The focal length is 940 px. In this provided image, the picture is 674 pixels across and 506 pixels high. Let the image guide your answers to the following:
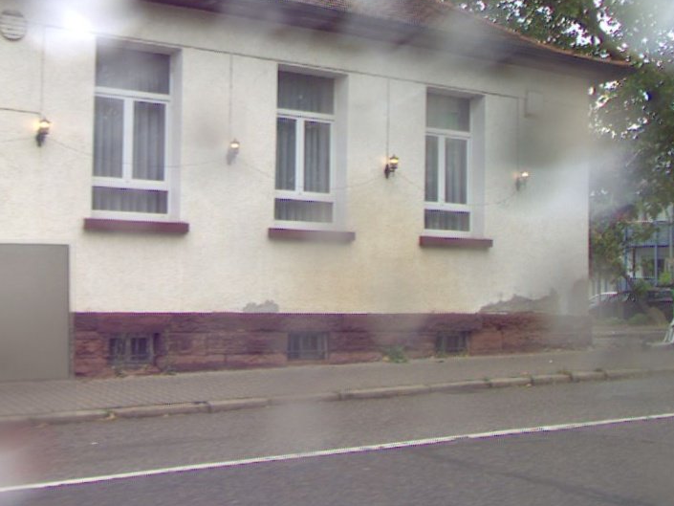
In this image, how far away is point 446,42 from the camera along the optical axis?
16349mm

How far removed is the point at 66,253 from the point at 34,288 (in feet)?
3.38

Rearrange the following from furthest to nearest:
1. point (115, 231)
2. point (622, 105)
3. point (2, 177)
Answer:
point (622, 105) > point (115, 231) > point (2, 177)

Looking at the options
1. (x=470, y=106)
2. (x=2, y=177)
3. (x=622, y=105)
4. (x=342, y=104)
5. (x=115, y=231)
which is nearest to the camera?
(x=2, y=177)

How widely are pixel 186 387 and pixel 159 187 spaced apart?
339 centimetres

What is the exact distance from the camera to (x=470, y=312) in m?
16.9

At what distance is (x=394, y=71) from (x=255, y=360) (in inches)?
204

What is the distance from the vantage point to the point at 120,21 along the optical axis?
1269 centimetres

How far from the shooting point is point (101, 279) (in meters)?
12.5

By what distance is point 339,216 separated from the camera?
15198 mm

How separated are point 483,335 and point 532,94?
4300 millimetres

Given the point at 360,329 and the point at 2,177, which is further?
the point at 360,329

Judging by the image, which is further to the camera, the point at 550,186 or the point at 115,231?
the point at 550,186

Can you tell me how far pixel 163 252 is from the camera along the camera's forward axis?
1313 cm

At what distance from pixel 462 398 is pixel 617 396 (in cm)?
171

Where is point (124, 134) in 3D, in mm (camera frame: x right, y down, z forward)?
(-2998, -1619, 13081)

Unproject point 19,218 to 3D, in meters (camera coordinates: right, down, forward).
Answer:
(-4.11, -0.43, 11.78)

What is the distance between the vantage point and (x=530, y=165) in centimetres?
1793

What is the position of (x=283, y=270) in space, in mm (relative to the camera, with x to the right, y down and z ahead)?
(-833, 246, 14455)

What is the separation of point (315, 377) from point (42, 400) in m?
3.91

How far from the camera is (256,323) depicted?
556 inches

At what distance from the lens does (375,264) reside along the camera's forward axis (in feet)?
51.2

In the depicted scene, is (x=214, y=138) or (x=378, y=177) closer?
(x=214, y=138)
